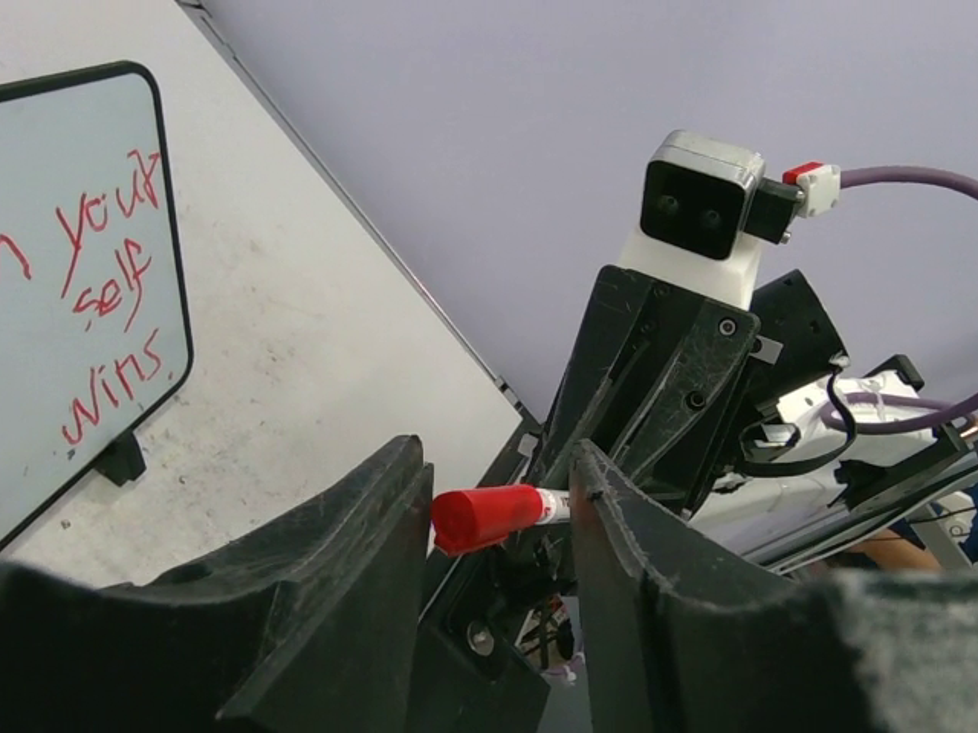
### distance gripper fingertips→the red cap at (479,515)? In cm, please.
2.0 centimetres

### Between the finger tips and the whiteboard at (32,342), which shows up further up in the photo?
the whiteboard at (32,342)

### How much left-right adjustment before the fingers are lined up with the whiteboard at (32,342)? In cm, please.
23.6 centimetres left

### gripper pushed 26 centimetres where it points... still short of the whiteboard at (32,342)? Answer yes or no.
no

